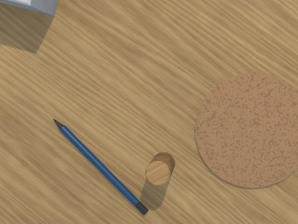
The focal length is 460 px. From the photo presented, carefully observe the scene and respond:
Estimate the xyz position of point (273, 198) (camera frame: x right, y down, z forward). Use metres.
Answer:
(0.114, 0.079, 0.417)

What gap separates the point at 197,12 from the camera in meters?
0.416

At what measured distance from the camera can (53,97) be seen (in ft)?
1.438

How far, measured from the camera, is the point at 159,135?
427 millimetres

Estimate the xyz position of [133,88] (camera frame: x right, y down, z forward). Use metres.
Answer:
(-0.015, -0.021, 0.428)

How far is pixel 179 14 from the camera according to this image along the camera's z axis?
0.418 meters

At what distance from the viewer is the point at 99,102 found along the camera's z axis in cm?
43.3

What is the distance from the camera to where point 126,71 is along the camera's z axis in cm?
42.7

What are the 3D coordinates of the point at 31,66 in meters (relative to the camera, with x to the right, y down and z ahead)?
(-0.111, -0.042, 0.439)

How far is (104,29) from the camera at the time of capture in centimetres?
42.8

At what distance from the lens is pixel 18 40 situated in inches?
17.30

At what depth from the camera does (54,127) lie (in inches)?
17.32
